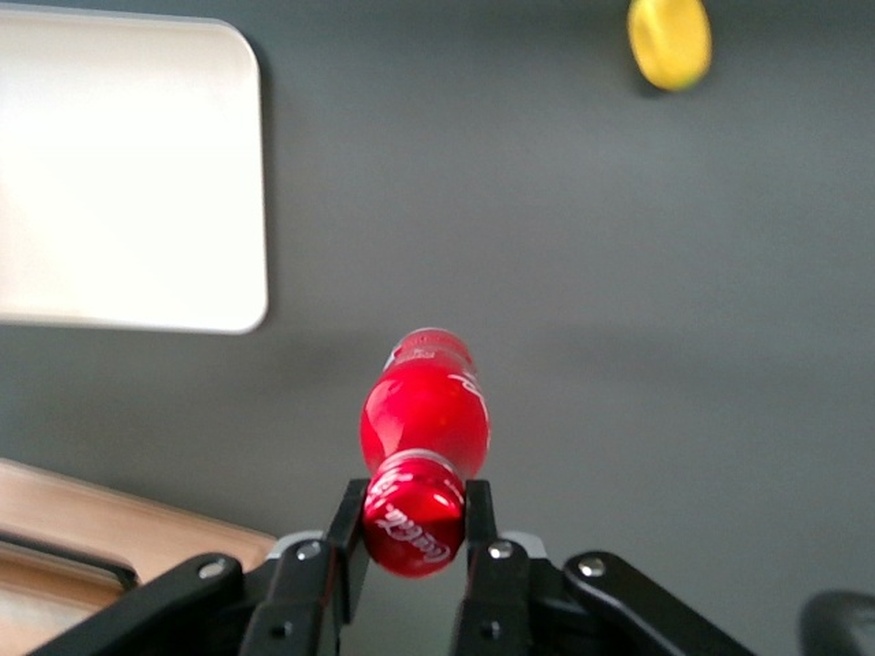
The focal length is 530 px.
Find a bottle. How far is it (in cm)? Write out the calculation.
Pixel: (424, 431)
Opposite edges: (362, 453), (486, 453)
Size in the image = 486 − 362 = 124 px
Actual size ≈ 4.2 cm
Depth = focal length × actual size / size in the image = 530 × 4.2 / 124 = 18.0 cm
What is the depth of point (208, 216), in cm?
48.2
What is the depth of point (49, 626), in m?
0.416
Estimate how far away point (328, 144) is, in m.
0.469
